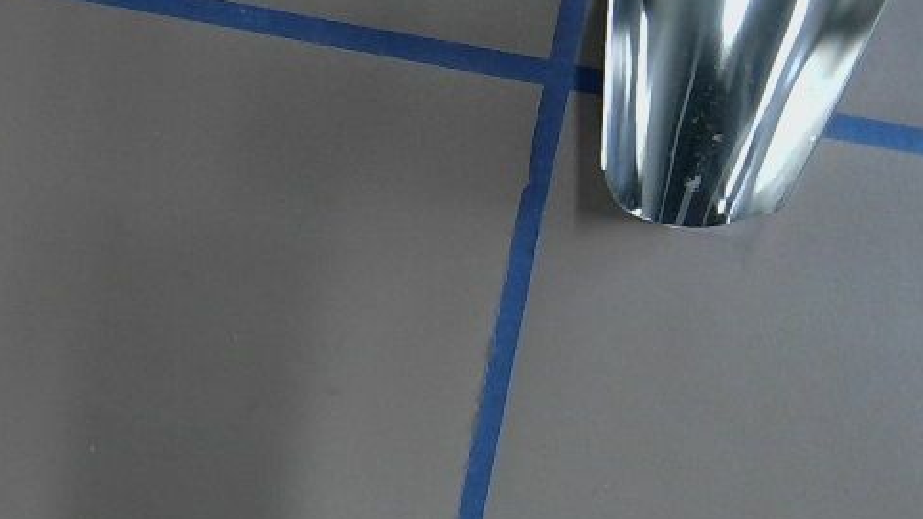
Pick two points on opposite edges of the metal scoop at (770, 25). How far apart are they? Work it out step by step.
True span: about 9.0 cm
Edge pixels: (610, 17), (870, 31)
Span in pixels = sqrt((870 - 610)^2 + (31 - 17)^2) = 260 px
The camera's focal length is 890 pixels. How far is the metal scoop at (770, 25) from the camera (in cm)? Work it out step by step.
Distance = focal length * true span / span in pixels = 890 * 9.0 / 260 = 30.8 cm
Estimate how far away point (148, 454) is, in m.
0.354
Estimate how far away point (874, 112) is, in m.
0.343
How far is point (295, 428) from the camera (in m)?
0.352
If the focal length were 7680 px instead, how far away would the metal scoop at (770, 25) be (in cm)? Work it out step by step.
Distance = focal length * true span / span in pixels = 7680 * 9.0 / 260 = 265.8 cm
